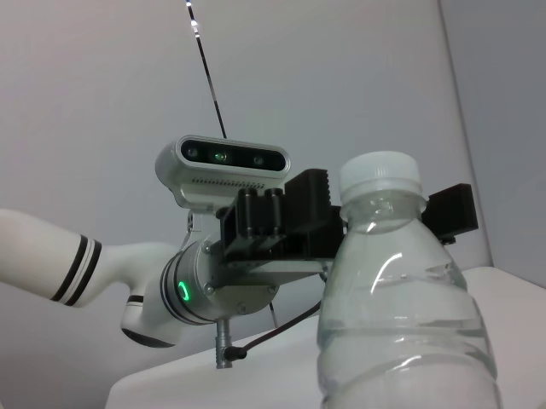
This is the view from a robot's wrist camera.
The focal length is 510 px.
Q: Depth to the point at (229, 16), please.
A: 72.7 cm
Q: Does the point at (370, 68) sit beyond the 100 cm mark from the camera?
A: no
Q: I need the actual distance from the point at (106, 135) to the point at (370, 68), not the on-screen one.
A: 39.0 cm
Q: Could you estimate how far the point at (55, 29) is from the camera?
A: 69.9 cm
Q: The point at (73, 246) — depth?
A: 42.4 cm
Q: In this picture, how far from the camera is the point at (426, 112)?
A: 77.6 cm
